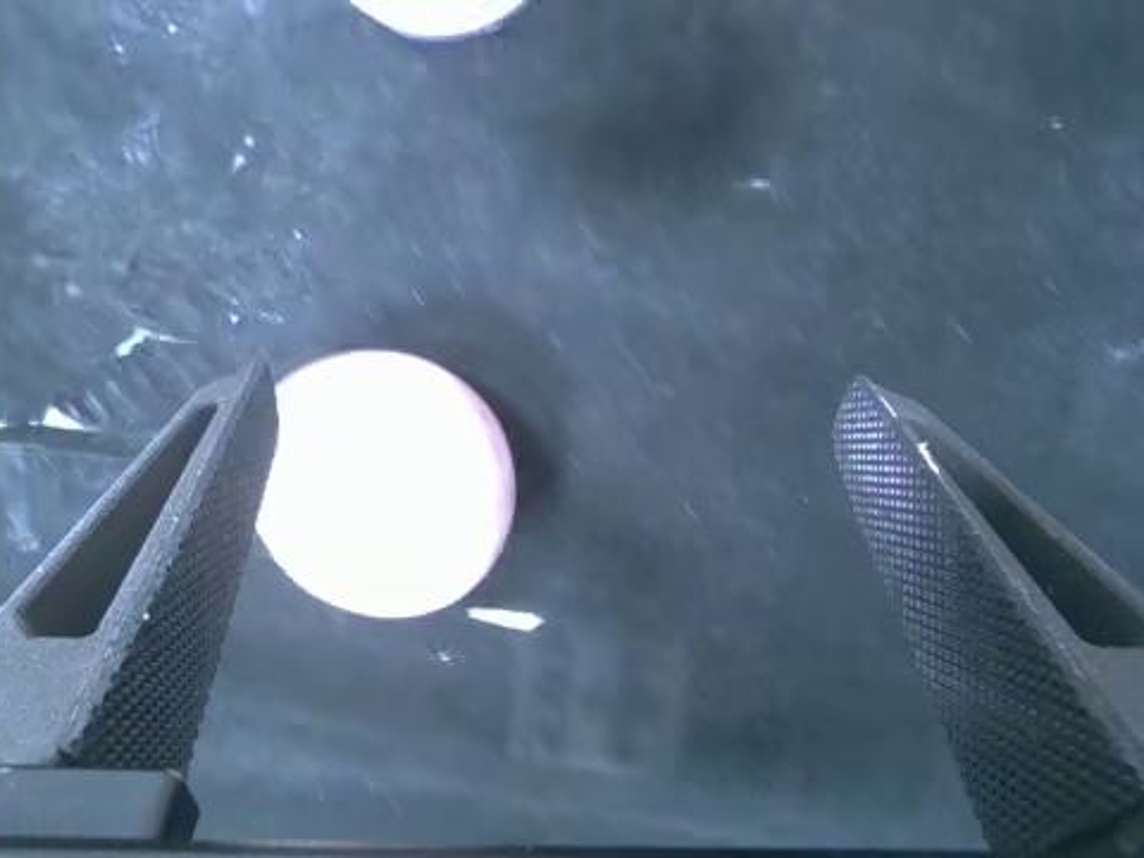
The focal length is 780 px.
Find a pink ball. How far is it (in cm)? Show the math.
Position in the image: (389, 489)
Edge pixels: (371, 616), (408, 357)
Size in pixels = √((408 − 371)² + (616 − 357)²) = 262 px
Physical size ≈ 6.5 cm
Depth = focal length × physical size ÷ size in pixels = 780 × 6.5 ÷ 262 = 19.4 cm
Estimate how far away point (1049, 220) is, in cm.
17.0
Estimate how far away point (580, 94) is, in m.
0.183
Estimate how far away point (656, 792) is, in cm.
23.3
